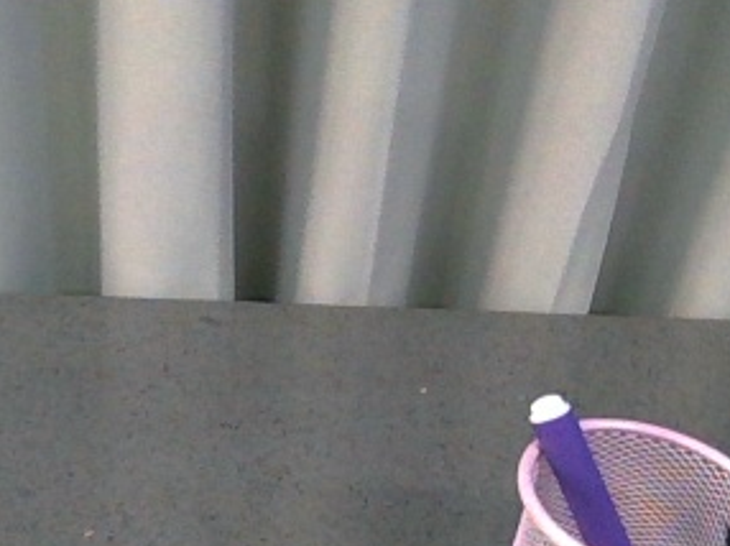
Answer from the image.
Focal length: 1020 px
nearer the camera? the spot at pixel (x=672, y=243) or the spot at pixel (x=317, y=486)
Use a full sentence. Weighing the spot at pixel (x=672, y=243) against the spot at pixel (x=317, y=486) for camera distance, the nearer is the spot at pixel (x=317, y=486).
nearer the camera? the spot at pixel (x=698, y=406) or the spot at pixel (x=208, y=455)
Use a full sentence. Weighing the spot at pixel (x=698, y=406) against the spot at pixel (x=208, y=455) for camera distance, the nearer is the spot at pixel (x=208, y=455).
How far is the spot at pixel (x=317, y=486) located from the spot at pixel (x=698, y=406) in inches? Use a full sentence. The spot at pixel (x=317, y=486) and the spot at pixel (x=698, y=406) are 9.6 inches apart.
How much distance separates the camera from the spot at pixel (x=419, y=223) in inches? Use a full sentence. From the lens, the spot at pixel (x=419, y=223) is about 26.7 inches away.
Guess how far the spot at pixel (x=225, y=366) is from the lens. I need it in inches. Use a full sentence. From the viewpoint of this photo, the spot at pixel (x=225, y=366) is 23.4 inches away.
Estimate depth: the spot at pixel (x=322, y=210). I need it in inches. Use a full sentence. From the lens, the spot at pixel (x=322, y=210) is about 25.6 inches away.
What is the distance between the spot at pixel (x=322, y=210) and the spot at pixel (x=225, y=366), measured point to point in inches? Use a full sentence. The Euclidean distance from the spot at pixel (x=322, y=210) to the spot at pixel (x=225, y=366) measures 4.8 inches.
